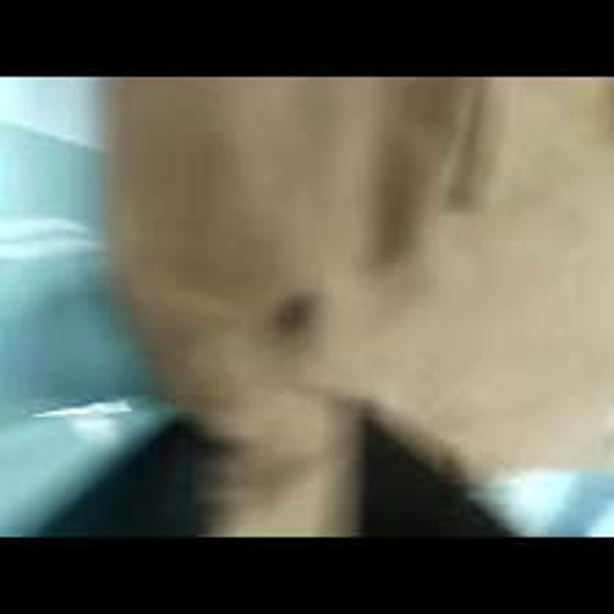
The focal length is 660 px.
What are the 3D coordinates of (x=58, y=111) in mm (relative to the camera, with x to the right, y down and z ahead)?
(-40, -37, 117)

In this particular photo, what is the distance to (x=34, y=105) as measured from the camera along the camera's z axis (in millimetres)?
114

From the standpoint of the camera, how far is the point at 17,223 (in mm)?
123

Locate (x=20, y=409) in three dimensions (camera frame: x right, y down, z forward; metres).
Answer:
(-0.059, 0.020, 0.146)

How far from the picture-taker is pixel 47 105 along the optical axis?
0.115m

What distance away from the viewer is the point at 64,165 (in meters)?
0.123

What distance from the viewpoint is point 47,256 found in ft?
0.427

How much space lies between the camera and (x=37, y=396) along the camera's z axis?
14.6 cm

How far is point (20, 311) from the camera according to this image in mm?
133

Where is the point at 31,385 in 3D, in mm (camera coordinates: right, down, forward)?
(-56, 15, 144)

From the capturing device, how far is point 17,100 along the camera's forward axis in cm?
11.2

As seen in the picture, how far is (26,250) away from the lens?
0.416 feet
